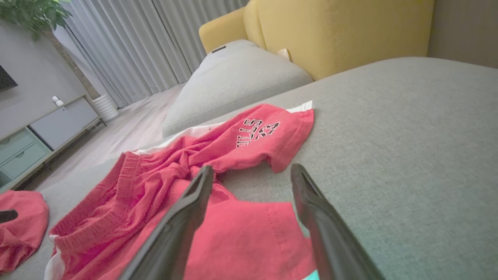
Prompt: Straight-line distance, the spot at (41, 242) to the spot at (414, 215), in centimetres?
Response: 44.4

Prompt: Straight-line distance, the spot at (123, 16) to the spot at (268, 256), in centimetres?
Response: 418.0

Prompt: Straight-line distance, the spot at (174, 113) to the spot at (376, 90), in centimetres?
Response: 60.9

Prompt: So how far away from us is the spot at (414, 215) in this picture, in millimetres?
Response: 136

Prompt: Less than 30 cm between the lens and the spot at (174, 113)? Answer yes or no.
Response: no

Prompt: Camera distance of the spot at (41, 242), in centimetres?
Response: 25.9

